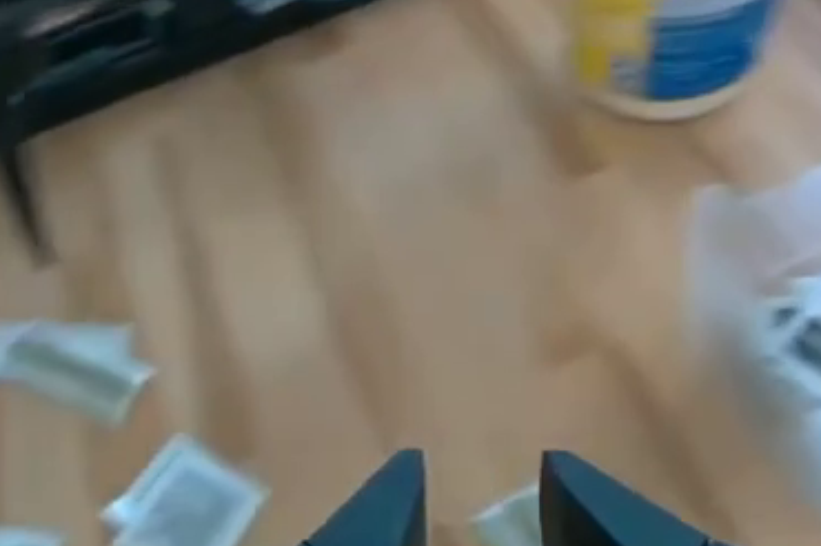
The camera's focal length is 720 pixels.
[request] Which way, and how far, should the hand shift sideways to be centered on the thin white packet seen at (194, 500)?
1. left 118 mm
2. right 118 mm
[reply] 1. left 118 mm
[request] According to the camera on the gripper, do we move up or down to point at the thin white packet seen at (194, 500)?
1. up
2. down
[reply] 2. down
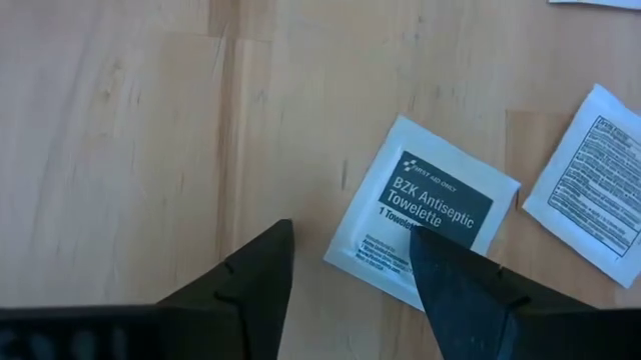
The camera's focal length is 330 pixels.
[request] Which way, and how far, should the hand shift sideways to be centered on the white packet seen at (431, 188)?
1. left 22 mm
2. right 22 mm
[reply] 2. right 22 mm
[request] According to the camera on the gripper, do we move up or down to point at the white packet seen at (431, 188)?
1. up
2. down
[reply] 1. up
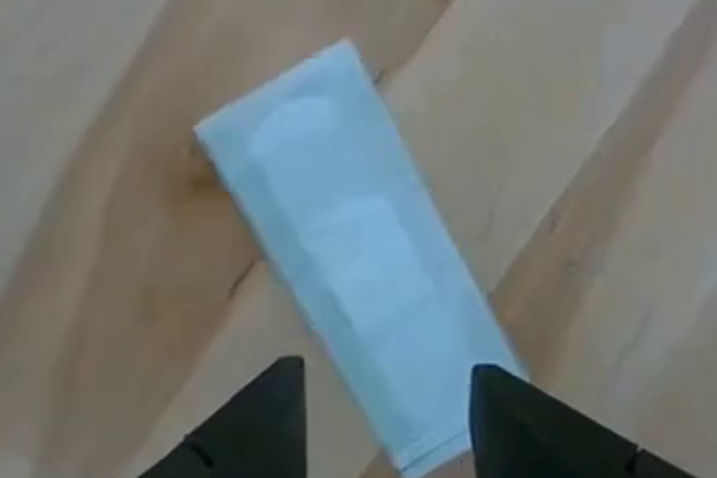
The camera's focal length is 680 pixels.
[request] Which way, and how far, should the hand shift sideways to be centered on the narrow white strip packet seen at (303, 145)?
[reply] left 16 mm
[request] According to the camera on the gripper, do we move up or down to point at the narrow white strip packet seen at (303, 145)?
1. down
2. up
[reply] 2. up
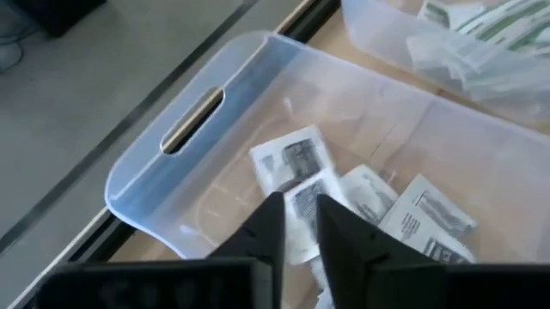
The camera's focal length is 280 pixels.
[request] Which way, and how far, should the hand shift sideways to be centered on the white packet seen at (371, 194)?
1. left 45 mm
2. right 45 mm
[reply] 2. right 45 mm
